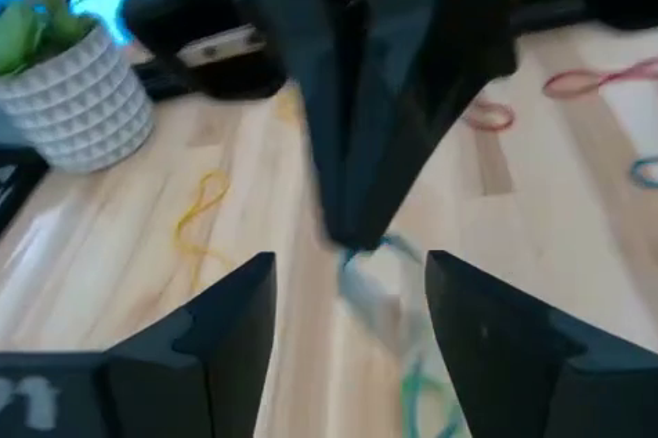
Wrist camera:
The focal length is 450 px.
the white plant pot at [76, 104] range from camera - 44 cm
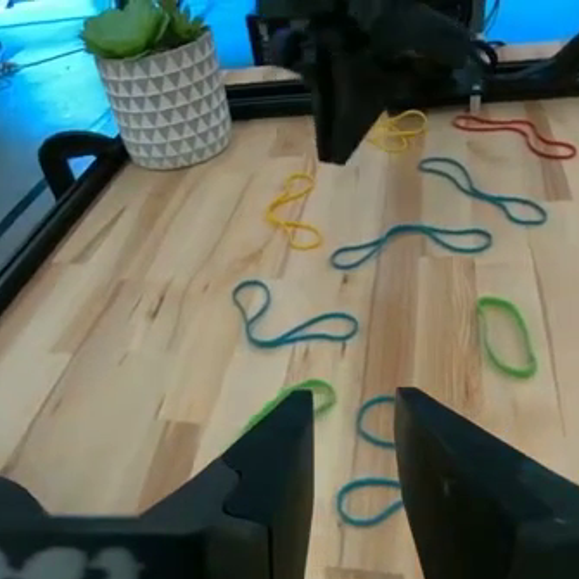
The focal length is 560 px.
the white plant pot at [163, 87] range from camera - 59 cm
